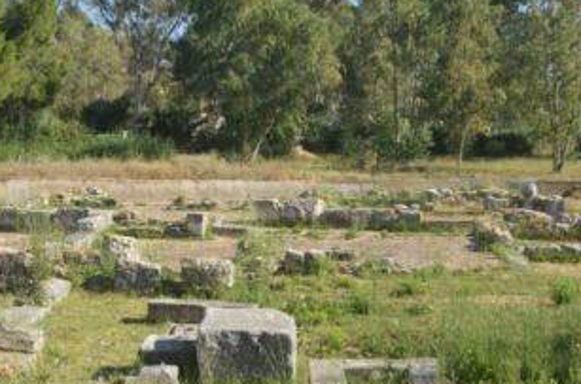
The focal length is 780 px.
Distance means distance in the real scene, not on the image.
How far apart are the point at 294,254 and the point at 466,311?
12.6 ft

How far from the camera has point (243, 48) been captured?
35.6 metres

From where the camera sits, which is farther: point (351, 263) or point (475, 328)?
point (351, 263)

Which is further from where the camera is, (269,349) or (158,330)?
(158,330)

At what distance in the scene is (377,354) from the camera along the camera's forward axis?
776cm

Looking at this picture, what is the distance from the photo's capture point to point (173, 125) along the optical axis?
139 ft

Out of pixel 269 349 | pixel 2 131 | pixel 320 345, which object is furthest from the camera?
pixel 2 131

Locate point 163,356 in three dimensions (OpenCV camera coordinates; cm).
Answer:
(-113, 146, 688)

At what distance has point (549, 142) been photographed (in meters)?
34.1

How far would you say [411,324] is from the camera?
8.74 m

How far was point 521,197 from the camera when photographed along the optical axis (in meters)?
23.0

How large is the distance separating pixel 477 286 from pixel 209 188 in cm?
1599

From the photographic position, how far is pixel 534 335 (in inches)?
280

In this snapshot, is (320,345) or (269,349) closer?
(269,349)

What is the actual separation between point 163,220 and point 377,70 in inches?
886

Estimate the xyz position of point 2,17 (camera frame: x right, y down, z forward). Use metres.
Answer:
(-11.14, -6.75, 29.51)

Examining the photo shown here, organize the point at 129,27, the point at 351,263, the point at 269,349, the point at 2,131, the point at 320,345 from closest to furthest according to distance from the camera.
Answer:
the point at 269,349
the point at 320,345
the point at 351,263
the point at 2,131
the point at 129,27

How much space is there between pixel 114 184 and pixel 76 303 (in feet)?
53.3

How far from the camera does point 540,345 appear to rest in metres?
6.94

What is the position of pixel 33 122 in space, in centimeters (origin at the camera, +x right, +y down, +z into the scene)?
(-1147, -312, 3407)

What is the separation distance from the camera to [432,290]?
10.8m

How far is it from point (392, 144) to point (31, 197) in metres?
16.6

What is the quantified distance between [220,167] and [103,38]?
50.0 ft
